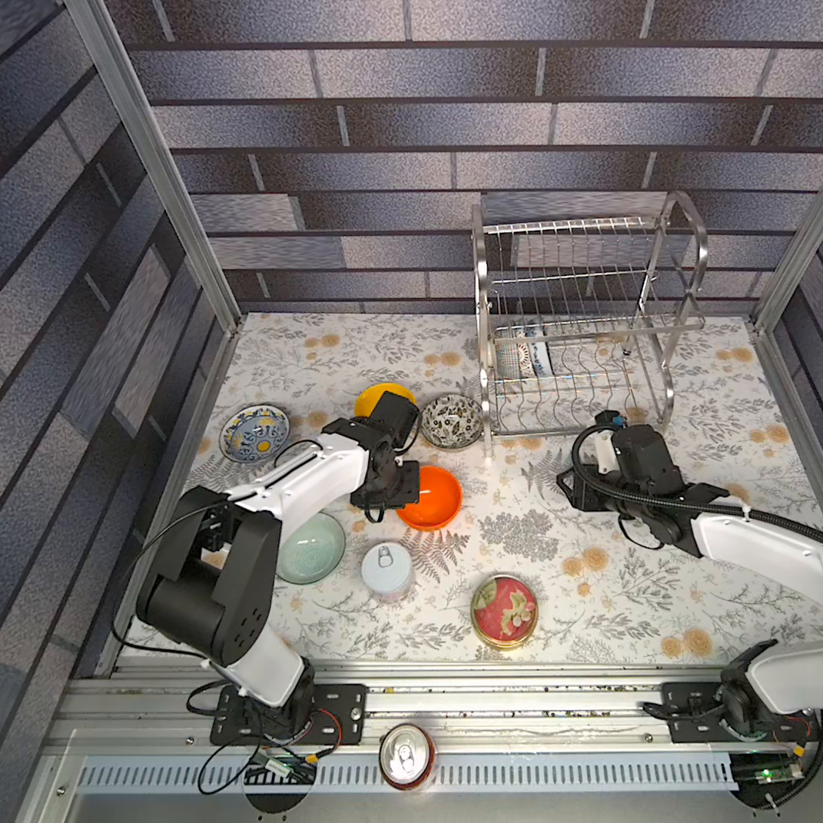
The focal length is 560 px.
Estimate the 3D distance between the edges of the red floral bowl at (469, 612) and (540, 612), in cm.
10.3
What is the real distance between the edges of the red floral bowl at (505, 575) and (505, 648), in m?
0.10
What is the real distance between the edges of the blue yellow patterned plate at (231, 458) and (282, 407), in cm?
12.6
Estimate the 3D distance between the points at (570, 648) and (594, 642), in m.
0.04
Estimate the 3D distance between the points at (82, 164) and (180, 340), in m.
0.37
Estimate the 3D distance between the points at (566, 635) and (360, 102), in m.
0.89
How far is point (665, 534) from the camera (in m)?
0.66
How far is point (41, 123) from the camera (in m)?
0.72
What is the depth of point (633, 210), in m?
1.08
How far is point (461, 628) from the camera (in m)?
0.83
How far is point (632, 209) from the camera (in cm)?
108.1
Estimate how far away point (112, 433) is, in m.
0.87
